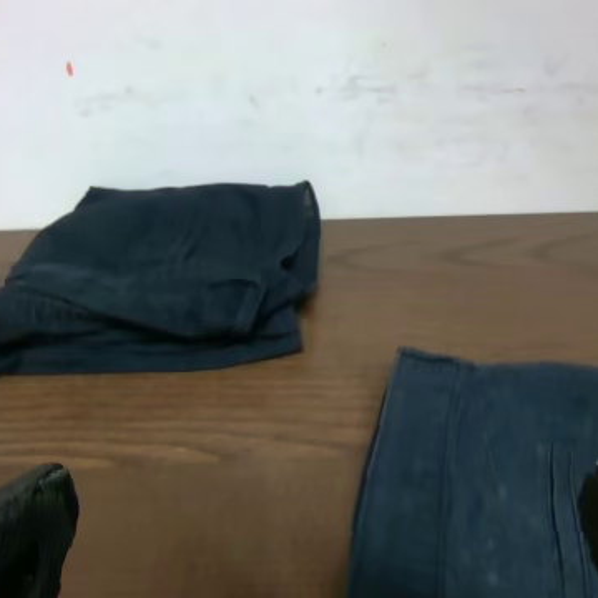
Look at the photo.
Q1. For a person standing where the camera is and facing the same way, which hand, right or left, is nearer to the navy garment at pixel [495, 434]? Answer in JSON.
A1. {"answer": "right"}

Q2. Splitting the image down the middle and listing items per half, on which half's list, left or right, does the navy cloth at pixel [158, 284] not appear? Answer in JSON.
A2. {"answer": "right"}

